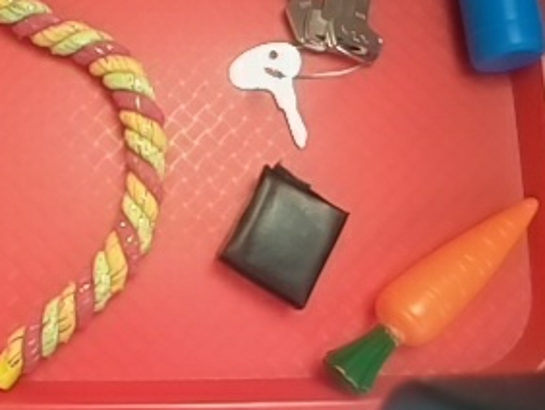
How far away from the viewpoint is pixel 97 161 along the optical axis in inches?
11.63

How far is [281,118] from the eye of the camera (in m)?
0.319

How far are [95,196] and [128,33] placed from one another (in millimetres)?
82

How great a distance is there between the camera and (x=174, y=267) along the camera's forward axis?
29.8cm

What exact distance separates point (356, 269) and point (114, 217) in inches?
4.64

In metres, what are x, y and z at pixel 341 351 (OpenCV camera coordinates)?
(0.032, 0.067, 0.302)

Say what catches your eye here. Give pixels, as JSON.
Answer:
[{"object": "rope stick", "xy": [143, 149]}]

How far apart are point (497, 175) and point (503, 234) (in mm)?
35

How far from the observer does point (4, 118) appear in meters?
0.288

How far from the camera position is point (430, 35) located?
0.342 metres

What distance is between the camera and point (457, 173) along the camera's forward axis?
336mm

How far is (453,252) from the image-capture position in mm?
316

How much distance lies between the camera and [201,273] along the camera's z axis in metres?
0.301

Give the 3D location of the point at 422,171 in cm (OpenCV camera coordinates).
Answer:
(7.3, -1.7, 33.2)

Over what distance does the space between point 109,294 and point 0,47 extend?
13.1cm
